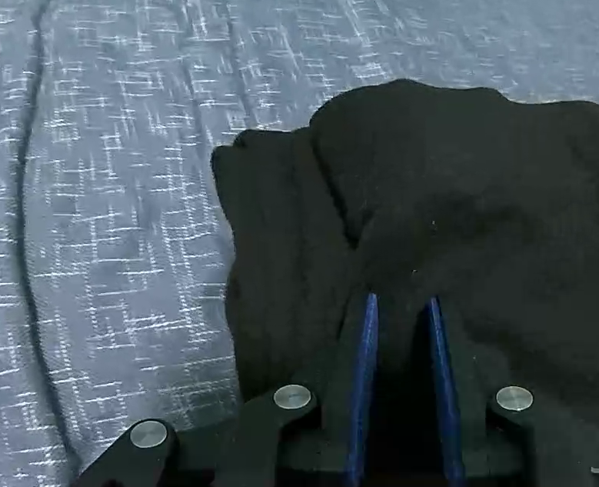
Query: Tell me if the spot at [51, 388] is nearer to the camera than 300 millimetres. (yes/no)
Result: yes
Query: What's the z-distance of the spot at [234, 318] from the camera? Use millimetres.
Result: 163 millimetres
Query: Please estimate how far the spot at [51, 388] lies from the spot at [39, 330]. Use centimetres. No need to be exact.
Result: 2 centimetres
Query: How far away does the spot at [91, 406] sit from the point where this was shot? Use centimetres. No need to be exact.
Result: 15 centimetres
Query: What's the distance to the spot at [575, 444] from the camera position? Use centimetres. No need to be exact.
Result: 6 centimetres
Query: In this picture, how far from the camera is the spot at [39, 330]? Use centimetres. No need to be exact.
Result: 15 centimetres
